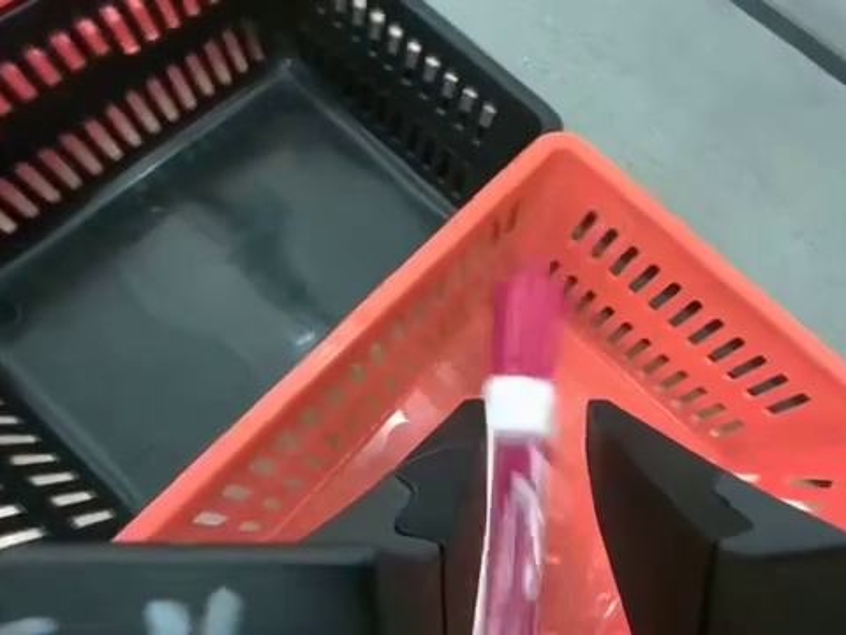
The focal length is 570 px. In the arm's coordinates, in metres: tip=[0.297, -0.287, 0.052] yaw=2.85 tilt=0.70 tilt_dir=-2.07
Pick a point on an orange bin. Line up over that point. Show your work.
Orange bin: pixel (684, 346)
Spot straight below the gripper: (493, 441)
Error right in the image ~ 0.053 m
Error up in the image ~ 0.026 m
Image right, in the arm's axes = (cos(yaw), sin(yaw)) = (cos(2.85), sin(2.85)) = (-0.958, 0.287)
Image up, in the arm's axes = (-sin(yaw), cos(yaw)) = (-0.287, -0.958)
Move = error right * image right + error up * image up = 0.053 * (-0.958, 0.287) + 0.026 * (-0.287, -0.958) = (-0.058, -0.010) m
New position = tip + move = (0.297, -0.287) + (-0.058, -0.010) = (0.239, -0.297) m
Length of the move = sqrt((-0.058)**2 + (-0.010)**2) = 0.059 m
Lined up already (within 0.02 m)? 0.059 >= 0.02, so no
